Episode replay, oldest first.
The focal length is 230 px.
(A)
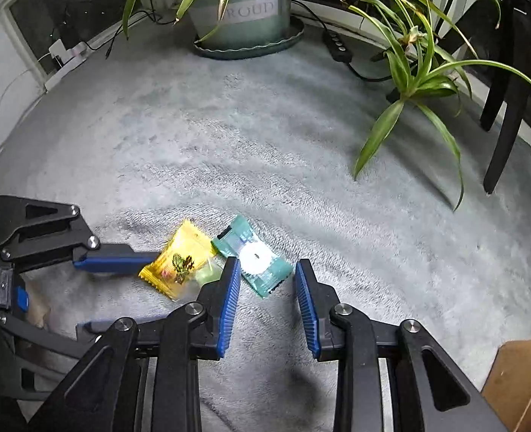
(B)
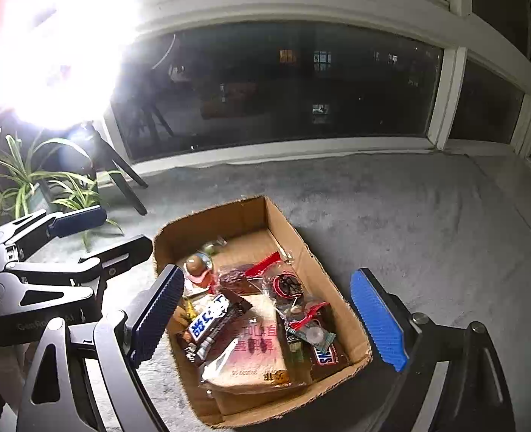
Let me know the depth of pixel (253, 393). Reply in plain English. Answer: The depth of pixel (253, 393) is 179mm.
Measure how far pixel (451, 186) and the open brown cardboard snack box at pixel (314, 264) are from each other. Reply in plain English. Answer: Between pixel (451, 186) and the open brown cardboard snack box at pixel (314, 264), the distance is 366mm.
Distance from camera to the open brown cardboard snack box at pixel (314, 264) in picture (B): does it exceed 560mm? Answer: no
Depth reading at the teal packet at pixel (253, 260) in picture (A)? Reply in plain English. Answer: Looking through the camera, the teal packet at pixel (253, 260) in picture (A) is about 129mm away.
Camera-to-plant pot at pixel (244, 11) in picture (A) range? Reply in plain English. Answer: Relative to the camera, the plant pot at pixel (244, 11) in picture (A) sits at a depth of 169mm.
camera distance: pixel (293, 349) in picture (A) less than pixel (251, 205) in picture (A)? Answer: yes
